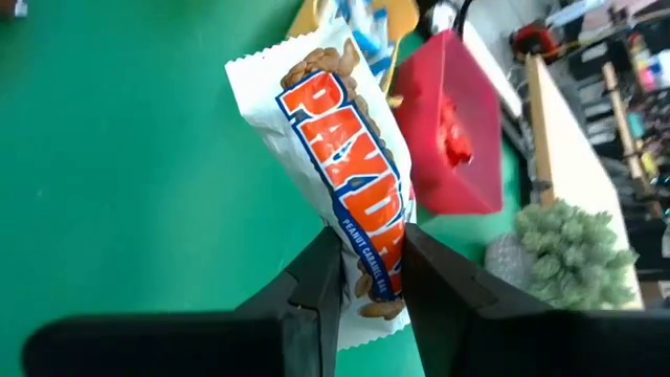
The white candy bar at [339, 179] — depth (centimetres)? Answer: roughly 9.3 cm
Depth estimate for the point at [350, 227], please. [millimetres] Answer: roughly 94 mm
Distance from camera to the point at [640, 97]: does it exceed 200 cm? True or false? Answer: true
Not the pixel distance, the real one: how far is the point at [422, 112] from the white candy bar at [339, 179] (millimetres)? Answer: roughly 256 mm
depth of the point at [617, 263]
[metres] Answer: roughly 0.344 m
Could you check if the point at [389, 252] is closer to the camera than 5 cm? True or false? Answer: false
